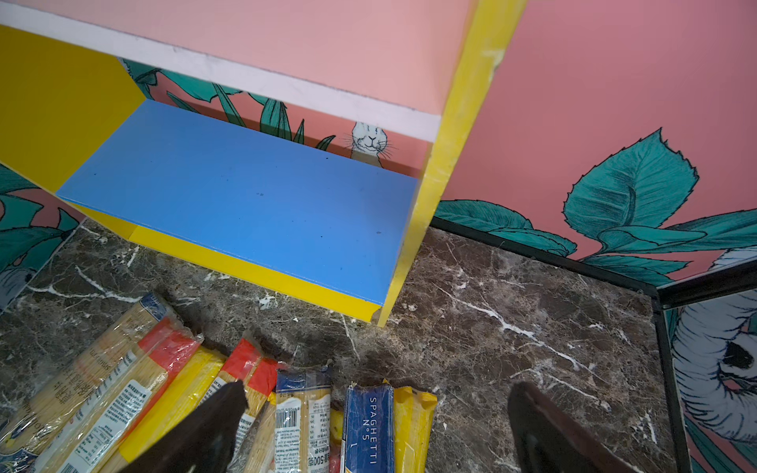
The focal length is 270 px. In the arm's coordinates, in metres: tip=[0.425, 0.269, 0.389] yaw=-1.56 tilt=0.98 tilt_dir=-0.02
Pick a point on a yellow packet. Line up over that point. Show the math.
Yellow packet: pixel (414, 403)
Spot straight below the gripper: (366, 400)
Offset right in the picture ≈ 0.074 m
Offset up in the picture ≈ -0.002 m
Picture right, in the arm's axes = (cos(yaw), sin(yaw)) = (cos(-1.56), sin(-1.56)) = (0.011, -1.000)
Picture up, in the arm's axes = (-sin(yaw), cos(yaw)) = (1.000, 0.011)
Move = offset right * picture right + offset up * picture up = 0.074 * (0.011, -1.000) + (-0.002) * (1.000, 0.011) = (-0.001, -0.074) m
Goal = tip + move = (0.425, 0.269) + (-0.001, -0.074) = (0.424, 0.195) m
Distance to move = sqrt((-0.001)^2 + (-0.074)^2) = 0.074 m
Lined up to begin with (within 0.02 m)? 0.074 >= 0.02, so no
